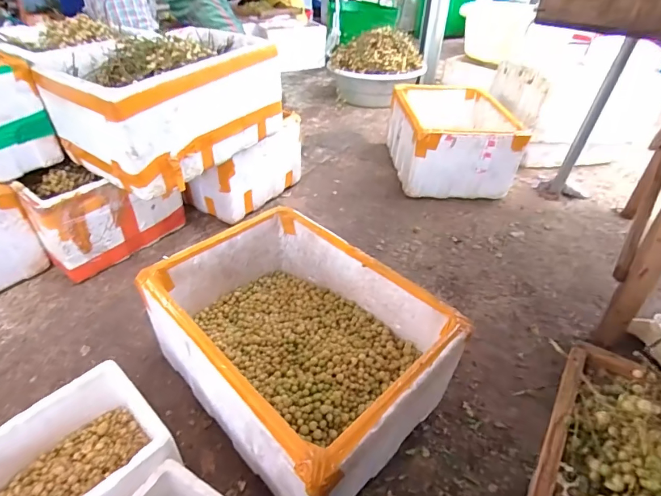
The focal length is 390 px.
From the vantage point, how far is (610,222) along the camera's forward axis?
5.234ft

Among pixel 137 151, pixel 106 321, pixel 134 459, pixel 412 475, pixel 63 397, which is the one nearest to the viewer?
pixel 134 459

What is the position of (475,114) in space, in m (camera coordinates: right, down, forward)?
(0.658, -0.613, 1.856)

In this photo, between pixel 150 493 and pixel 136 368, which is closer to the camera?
pixel 150 493

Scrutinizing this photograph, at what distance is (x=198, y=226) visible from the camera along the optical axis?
1.404 metres

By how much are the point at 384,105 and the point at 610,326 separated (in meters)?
1.598

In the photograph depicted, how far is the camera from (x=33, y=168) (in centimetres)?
109.3

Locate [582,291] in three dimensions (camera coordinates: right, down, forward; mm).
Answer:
(791, 137, 1303)

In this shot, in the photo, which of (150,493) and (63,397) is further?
(63,397)

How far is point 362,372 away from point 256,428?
0.830 ft

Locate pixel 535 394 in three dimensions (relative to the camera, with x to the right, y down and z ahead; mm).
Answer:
(493, 353, 989)

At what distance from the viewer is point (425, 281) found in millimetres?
1316

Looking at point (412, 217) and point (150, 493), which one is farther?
point (412, 217)

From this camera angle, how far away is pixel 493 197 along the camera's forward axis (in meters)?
1.656

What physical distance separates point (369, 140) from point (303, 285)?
114.7 cm

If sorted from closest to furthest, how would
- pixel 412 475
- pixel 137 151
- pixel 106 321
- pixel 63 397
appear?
pixel 63 397, pixel 412 475, pixel 137 151, pixel 106 321

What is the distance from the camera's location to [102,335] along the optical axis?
39.93 inches

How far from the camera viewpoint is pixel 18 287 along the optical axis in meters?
1.090

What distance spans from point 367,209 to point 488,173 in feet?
1.589

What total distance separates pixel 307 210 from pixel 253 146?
1.168ft

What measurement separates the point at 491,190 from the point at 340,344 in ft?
3.555

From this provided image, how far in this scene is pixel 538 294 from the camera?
4.175ft

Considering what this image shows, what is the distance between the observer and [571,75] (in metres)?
1.984
